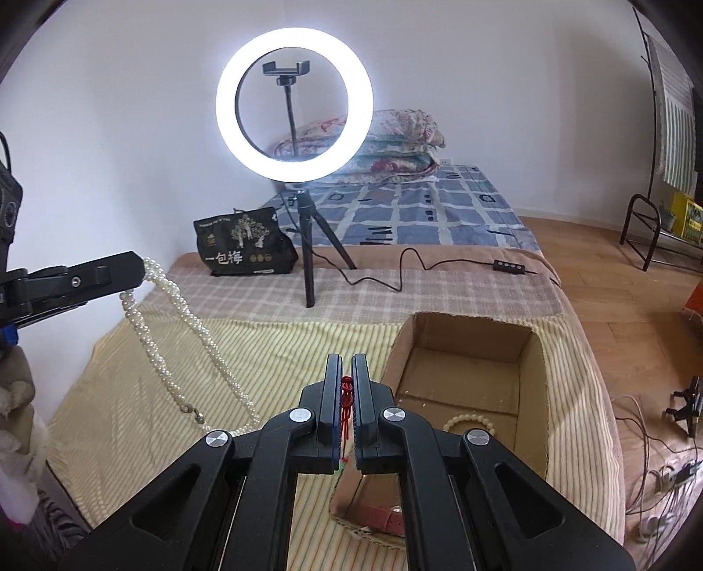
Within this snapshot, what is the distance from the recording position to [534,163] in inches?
46.08

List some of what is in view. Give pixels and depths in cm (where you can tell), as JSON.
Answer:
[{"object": "yellow striped bedspread", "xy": [273, 343], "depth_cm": 40.5}, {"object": "open brown cardboard box", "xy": [533, 387], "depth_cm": 23.0}, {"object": "cream bead bracelet", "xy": [470, 424]}, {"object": "long white pearl necklace", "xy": [175, 302]}, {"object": "thin red cord", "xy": [346, 397]}]

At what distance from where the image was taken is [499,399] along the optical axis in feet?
0.862

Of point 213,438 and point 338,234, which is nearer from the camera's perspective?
point 213,438

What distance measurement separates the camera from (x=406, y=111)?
35.08 inches

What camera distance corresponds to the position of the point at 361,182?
1104 millimetres

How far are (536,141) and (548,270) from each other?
48.39 inches

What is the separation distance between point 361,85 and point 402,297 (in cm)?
33.7

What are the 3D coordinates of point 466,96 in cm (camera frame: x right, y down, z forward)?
(65.5, -106.1, 107.3)

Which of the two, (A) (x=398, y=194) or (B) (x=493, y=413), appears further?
(A) (x=398, y=194)

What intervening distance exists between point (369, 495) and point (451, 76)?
167.2 centimetres

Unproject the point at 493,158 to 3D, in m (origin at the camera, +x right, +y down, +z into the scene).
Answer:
(0.847, -0.770, 1.253)

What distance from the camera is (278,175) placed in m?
0.402

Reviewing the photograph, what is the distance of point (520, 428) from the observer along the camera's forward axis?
0.731ft

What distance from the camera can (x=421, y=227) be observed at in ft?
2.288

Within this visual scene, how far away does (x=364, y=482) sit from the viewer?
221mm

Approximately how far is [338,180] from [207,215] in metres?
0.583

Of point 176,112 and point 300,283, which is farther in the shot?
point 176,112
